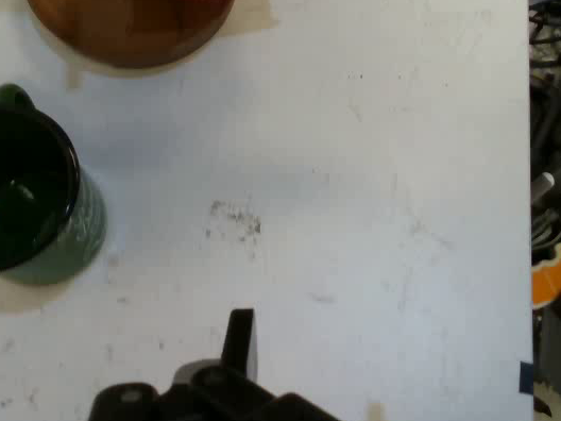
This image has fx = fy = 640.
### Locate a green mug and estimate the distance from the camera (centimeters).
(x=13, y=200), 41 cm

### i need the depth for the spot at (x=21, y=365)
The spot at (x=21, y=365) appears at a camera distance of 39 cm.

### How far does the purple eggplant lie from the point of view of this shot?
I don't see the purple eggplant anywhere in the frame.

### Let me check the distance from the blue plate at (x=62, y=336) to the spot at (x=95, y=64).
No blue plate in view, so I can't say.

### How far into the scene is the spot at (x=459, y=12), counting from the camera?
The spot at (x=459, y=12) sits 44 cm from the camera.

